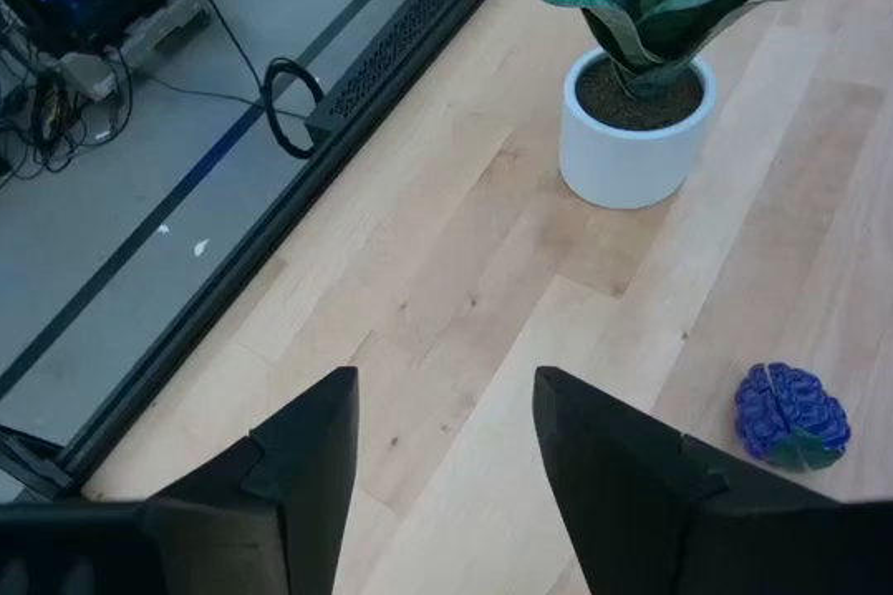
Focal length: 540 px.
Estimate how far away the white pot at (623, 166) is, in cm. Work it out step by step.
True span ≈ 9.1 cm
Edges: (562, 124), (704, 138)
Apparent span = √((704 - 562)² + (138 - 124)²) = 143 px
Depth = focal length · true span / apparent span = 540 · 9.1 / 143 = 34.4 cm
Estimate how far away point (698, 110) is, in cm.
33.1
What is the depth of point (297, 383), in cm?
38.5
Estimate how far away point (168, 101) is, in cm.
209.3
